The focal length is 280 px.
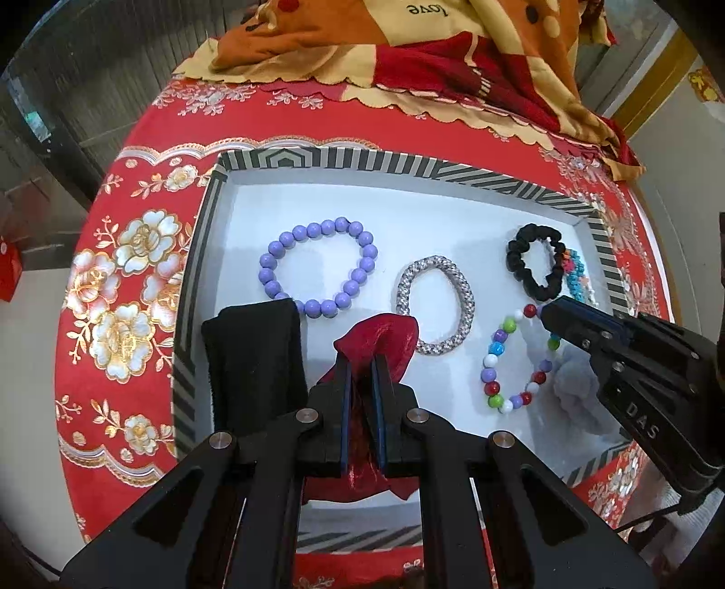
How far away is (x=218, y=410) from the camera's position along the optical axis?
0.111 m

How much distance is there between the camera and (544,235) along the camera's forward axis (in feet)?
0.643

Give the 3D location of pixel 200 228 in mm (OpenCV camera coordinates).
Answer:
(-89, -39, 136)

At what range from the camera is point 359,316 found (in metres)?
0.165

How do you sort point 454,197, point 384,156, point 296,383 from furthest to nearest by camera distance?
point 454,197
point 384,156
point 296,383

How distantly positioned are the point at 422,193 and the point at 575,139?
346mm

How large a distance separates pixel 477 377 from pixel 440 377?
27 mm

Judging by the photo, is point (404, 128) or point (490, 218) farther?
point (404, 128)

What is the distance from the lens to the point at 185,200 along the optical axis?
17.7 centimetres

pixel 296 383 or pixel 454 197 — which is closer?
pixel 296 383

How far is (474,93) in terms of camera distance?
0.830ft

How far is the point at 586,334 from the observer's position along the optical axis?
0.114 metres

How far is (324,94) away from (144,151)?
18.8 cm

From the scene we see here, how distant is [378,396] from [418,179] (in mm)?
155

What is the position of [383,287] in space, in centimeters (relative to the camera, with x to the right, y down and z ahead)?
(1.5, -0.5, 17.3)

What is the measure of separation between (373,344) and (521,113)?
0.367 metres

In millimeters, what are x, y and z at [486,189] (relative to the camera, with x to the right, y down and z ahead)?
(99, -83, 189)

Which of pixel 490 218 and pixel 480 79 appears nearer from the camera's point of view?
pixel 490 218

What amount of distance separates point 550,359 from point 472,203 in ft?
0.454

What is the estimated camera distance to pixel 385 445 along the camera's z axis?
69mm

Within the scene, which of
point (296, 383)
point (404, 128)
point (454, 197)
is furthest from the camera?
point (404, 128)

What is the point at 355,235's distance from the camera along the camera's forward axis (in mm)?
176

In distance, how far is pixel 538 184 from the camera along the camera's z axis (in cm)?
23.6
